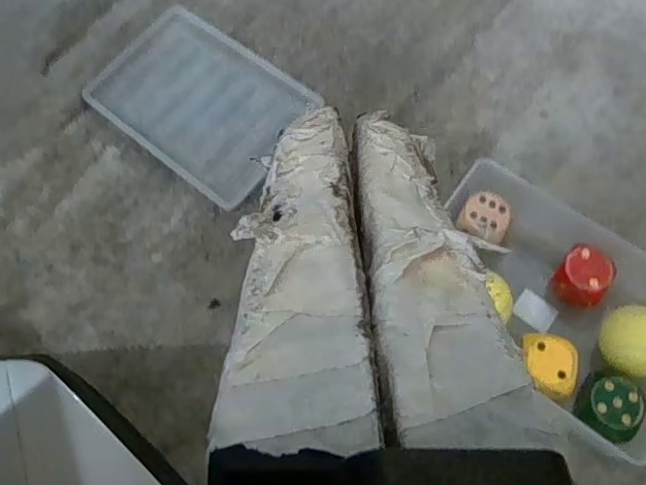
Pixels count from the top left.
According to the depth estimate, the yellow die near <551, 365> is 610 millimeters from the camera.
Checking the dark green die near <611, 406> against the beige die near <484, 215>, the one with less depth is the dark green die.
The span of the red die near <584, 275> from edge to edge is 50 millimeters.
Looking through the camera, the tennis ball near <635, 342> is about 610 millimeters away.
